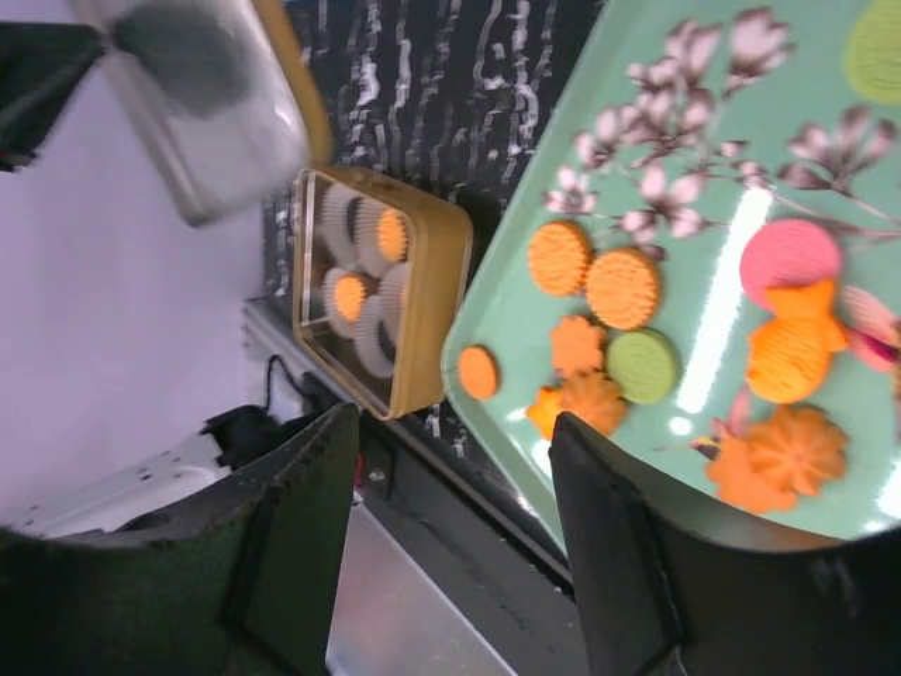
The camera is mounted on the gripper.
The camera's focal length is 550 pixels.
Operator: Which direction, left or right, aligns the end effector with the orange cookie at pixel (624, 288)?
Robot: right
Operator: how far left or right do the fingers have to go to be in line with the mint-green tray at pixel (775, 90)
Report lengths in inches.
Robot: 6 in right
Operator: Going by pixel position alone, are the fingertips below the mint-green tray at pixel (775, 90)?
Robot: yes
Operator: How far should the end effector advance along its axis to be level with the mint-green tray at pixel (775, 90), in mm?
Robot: 170 mm
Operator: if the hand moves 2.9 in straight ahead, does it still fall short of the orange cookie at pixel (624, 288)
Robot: yes
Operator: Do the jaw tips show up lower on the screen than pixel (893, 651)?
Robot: no
